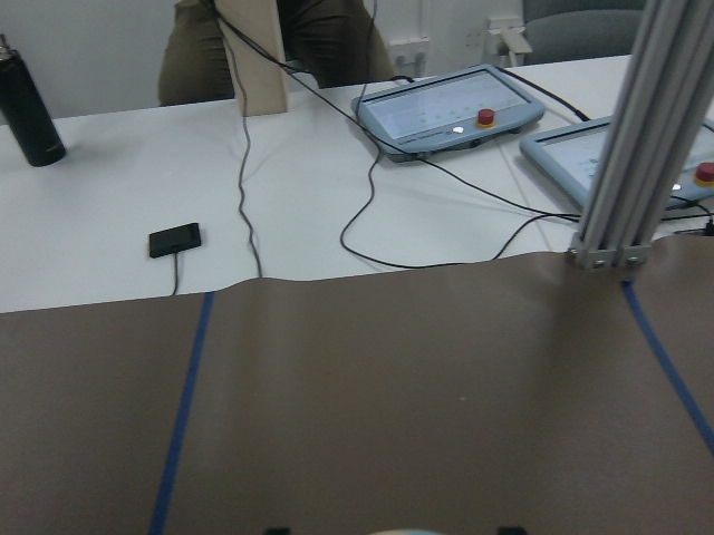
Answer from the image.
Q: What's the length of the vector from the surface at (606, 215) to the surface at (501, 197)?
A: 30.2 cm
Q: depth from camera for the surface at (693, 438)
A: 37.6 cm
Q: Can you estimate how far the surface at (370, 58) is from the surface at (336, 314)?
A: 85.8 cm
